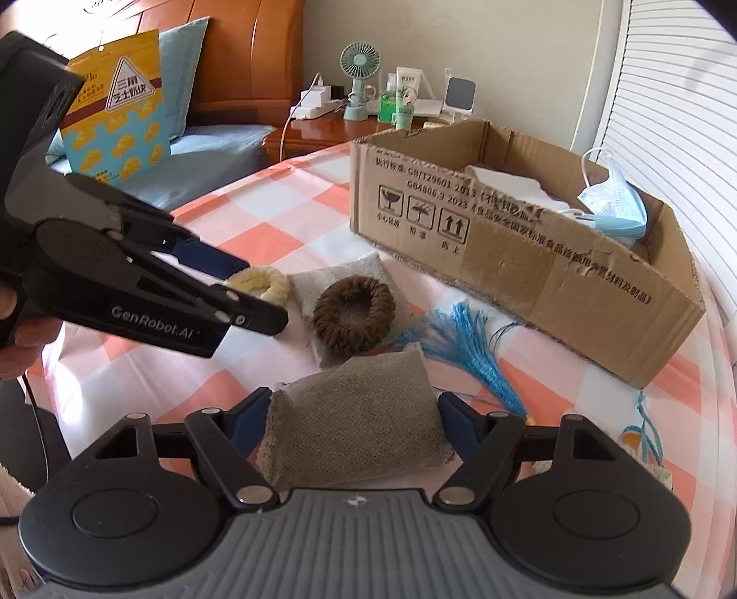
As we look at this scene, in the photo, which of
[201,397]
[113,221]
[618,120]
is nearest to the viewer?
[113,221]

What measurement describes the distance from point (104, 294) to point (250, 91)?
901mm

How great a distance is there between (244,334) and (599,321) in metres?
0.209

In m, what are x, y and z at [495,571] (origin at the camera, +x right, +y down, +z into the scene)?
(0.020, 0.037, 0.037)

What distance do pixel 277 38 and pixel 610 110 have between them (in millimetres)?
893

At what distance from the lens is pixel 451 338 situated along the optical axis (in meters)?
0.196

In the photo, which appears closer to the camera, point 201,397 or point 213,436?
point 213,436

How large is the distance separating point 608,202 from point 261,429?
36.8 centimetres

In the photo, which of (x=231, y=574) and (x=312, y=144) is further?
(x=312, y=144)

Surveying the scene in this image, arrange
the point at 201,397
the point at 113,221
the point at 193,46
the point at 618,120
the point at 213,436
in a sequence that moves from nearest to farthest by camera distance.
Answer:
the point at 213,436
the point at 113,221
the point at 201,397
the point at 618,120
the point at 193,46

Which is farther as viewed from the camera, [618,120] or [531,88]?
[531,88]

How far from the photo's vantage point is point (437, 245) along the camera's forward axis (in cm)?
22.0

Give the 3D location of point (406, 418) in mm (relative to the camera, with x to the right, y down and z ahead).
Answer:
(19, 38, 124)

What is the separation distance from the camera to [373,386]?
0.432 feet

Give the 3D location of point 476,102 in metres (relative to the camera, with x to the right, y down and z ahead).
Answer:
(0.346, -0.612, 0.804)

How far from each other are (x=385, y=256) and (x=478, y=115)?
0.859 meters

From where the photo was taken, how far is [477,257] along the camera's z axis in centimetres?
20.4

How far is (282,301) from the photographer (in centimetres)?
20.2

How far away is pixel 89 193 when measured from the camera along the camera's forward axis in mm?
138

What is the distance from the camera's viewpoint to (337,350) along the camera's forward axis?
0.170 m

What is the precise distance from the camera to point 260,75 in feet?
2.317

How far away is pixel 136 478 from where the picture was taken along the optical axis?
51 millimetres

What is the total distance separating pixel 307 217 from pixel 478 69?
2.756 ft
